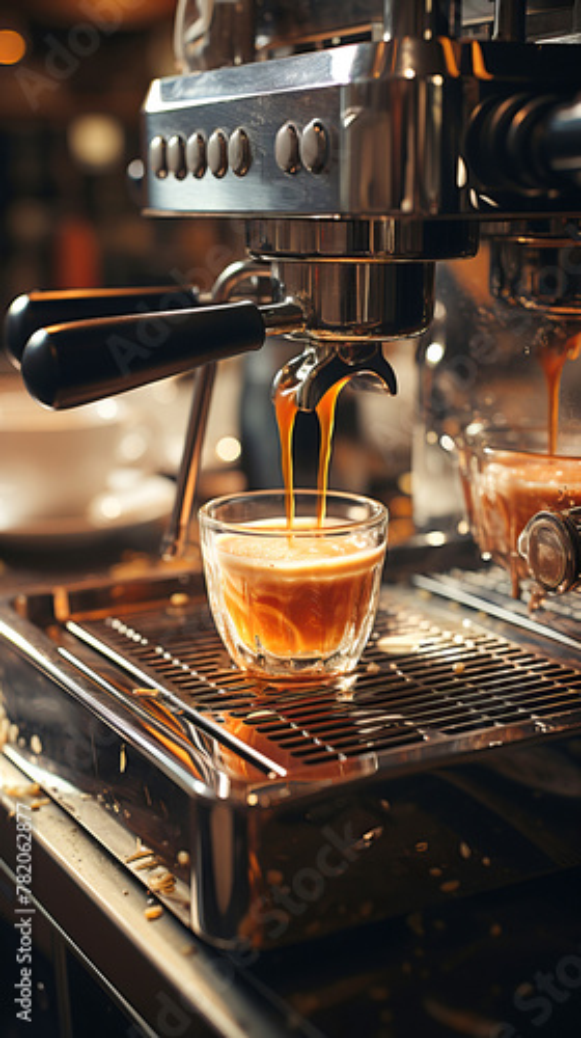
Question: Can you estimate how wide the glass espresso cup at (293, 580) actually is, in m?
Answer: I'd say 0.073 m.

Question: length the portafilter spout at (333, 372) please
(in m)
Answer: I'd put the portafilter spout at (333, 372) at 0.047 m.

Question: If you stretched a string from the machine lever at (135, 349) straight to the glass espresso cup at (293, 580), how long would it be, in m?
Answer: Approximately 0.133 m.

